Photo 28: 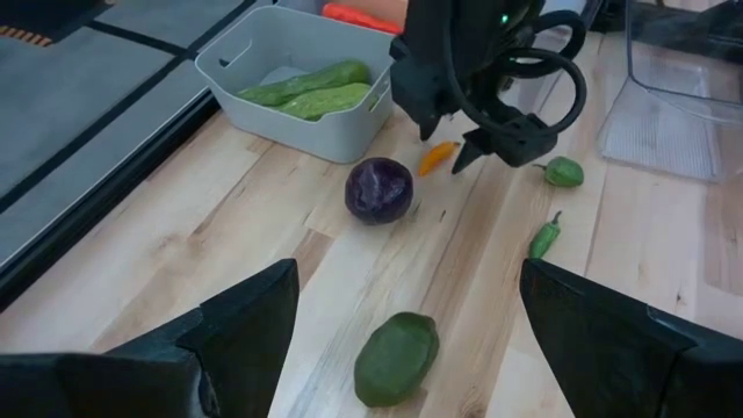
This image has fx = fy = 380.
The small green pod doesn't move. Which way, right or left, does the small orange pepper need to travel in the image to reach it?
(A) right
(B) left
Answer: A
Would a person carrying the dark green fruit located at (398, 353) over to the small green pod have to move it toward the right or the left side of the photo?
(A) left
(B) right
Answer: B
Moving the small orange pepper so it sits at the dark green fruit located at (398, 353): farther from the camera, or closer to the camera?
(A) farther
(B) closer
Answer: B
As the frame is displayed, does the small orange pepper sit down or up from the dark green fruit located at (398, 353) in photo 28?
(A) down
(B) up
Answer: B
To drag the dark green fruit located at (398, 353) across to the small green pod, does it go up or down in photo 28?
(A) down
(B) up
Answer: B
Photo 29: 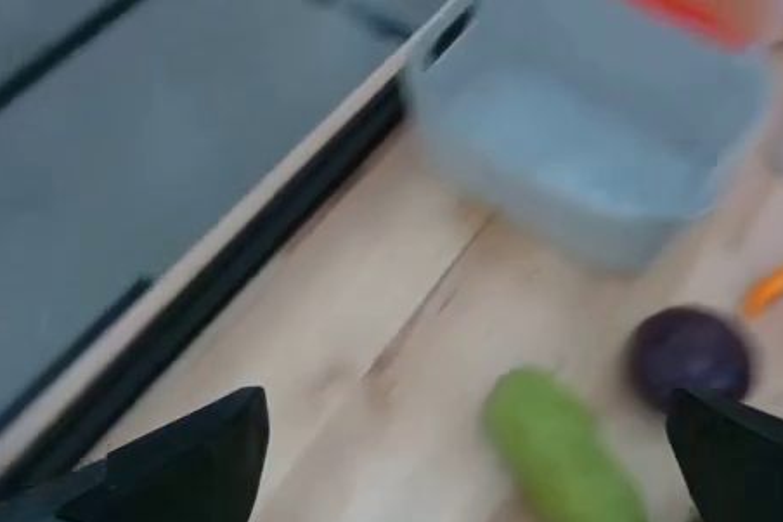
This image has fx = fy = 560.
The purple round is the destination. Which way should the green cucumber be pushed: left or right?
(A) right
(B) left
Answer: A
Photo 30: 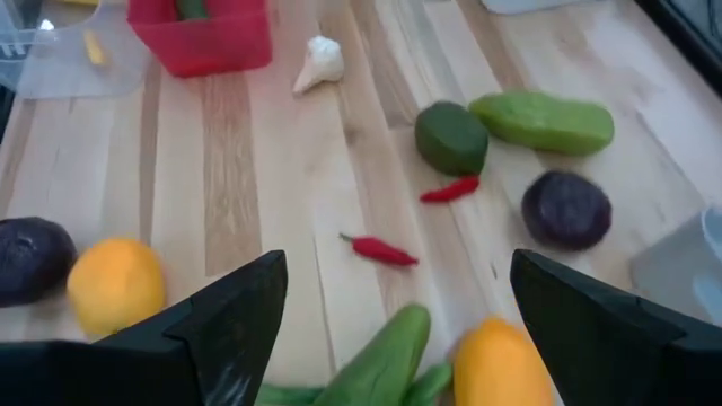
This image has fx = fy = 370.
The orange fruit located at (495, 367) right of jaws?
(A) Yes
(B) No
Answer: A
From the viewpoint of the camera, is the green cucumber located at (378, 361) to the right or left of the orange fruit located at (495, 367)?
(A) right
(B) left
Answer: B
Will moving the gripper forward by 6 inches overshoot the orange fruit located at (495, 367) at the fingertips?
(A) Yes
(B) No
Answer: A
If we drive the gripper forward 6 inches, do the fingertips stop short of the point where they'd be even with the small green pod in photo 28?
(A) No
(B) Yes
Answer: B
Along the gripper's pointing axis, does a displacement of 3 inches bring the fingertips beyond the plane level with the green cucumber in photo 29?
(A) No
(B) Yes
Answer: A
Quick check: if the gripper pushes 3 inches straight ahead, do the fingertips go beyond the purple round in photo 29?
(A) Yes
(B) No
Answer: B
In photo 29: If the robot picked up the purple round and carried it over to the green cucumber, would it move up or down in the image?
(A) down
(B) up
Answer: A
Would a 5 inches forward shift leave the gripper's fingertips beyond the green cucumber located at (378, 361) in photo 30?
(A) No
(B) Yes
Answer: B
